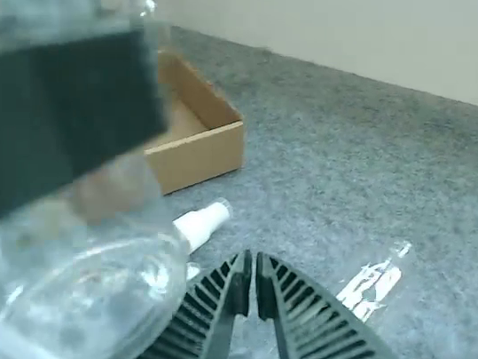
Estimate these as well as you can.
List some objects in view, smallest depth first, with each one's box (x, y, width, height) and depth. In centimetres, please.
1. clear plastic bottle: [337, 241, 75, 85], 24.4 cm
2. cardboard box: [145, 52, 99, 142], 27.9 cm

